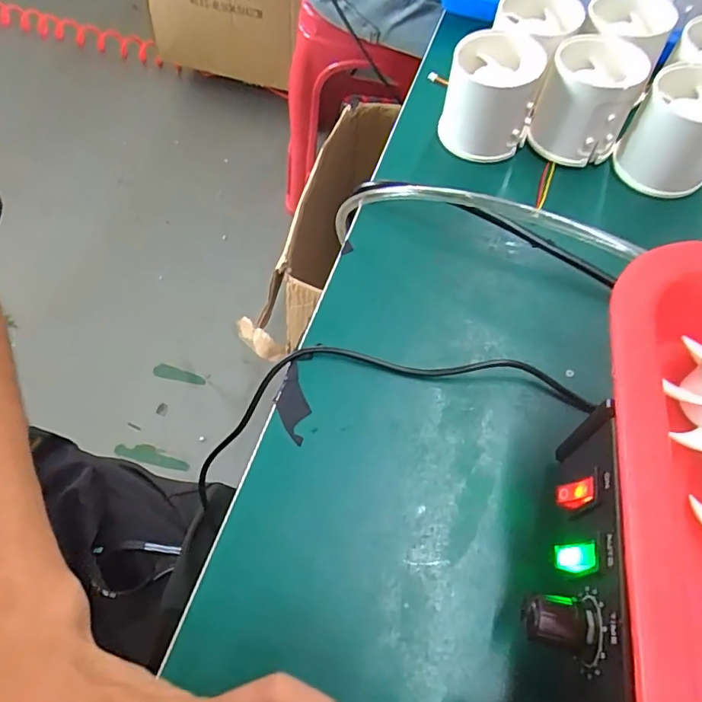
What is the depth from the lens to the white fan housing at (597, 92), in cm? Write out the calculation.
Opposite edges: (613, 36), (561, 165)
True span across the view ~ 8.4 cm
Span in the image = sqrt((613 - 561)**2 + (165 - 36)**2) = 139 px
Focal length ~ 540 px
Distance = focal length * true span / span in the image = 540 * 8.4 / 139 = 32.6 cm
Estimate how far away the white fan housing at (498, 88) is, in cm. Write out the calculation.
Opposite edges: (505, 31), (475, 162)
True span across the view ~ 8.3 cm
Span in the image = sqrt((505 - 475)**2 + (162 - 31)**2) = 134 px
Distance = focal length * true span / span in the image = 540 * 8.3 / 134 = 33.4 cm
